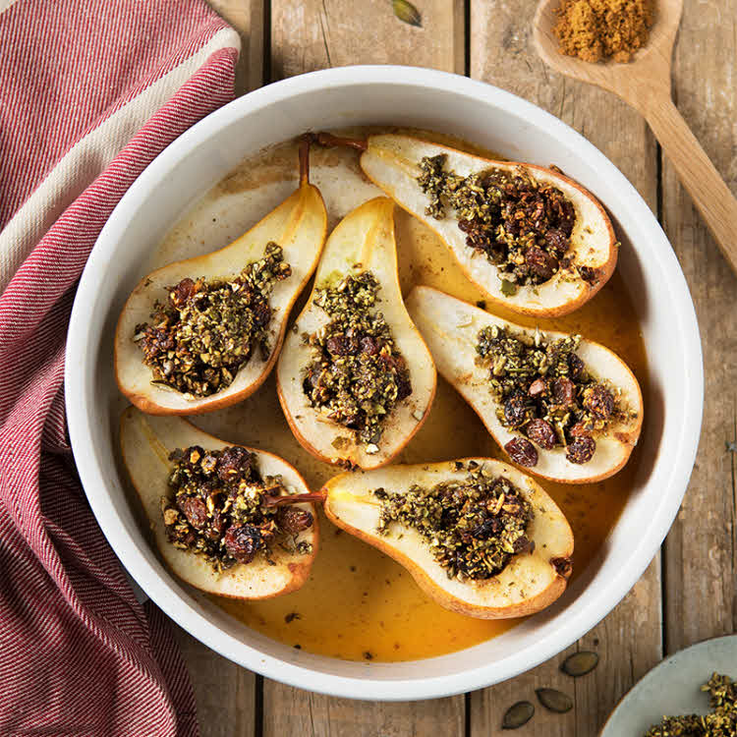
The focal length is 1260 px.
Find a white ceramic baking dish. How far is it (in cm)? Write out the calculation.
Pixel: (474, 126)
Opposite edges: (144, 175), (655, 548)
Span in pixels = sqrt((655 - 144)^2 + (548 - 175)^2) = 633 px
Actual span: about 26.9 cm
Distance = focal length * actual span / span in pixels = 1260 * 26.9 / 633 = 53.5 cm
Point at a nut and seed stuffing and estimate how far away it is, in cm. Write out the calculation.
Pixel: (356, 360)
Opposite edges: (348, 275), (368, 450)
Span in pixels = sqrt((368 - 348)^2 + (450 - 275)^2) = 176 px
Actual span: about 7.4 cm
Distance = focal length * actual span / span in pixels = 1260 * 7.4 / 176 = 53.0 cm
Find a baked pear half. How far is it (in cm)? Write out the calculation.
Pixel: (219, 312)
Opposite edges: (133, 403), (323, 202)
Span in pixels = sqrt((323 - 133)^2 + (403 - 202)^2) = 277 px
Actual span: about 11.7 cm
Distance = focal length * actual span / span in pixels = 1260 * 11.7 / 277 = 53.2 cm
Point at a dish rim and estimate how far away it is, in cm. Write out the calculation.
Pixel: (256, 654)
Opposite edges: (345, 70), (404, 699)
Span in pixels = sqrt((404 - 345)^2 + (699 - 70)^2) = 632 px
Actual span: about 26.3 cm
Distance = focal length * actual span / span in pixels = 1260 * 26.3 / 632 = 52.4 cm
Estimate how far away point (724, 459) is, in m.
0.583
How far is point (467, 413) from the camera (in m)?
0.562
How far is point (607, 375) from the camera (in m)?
0.537
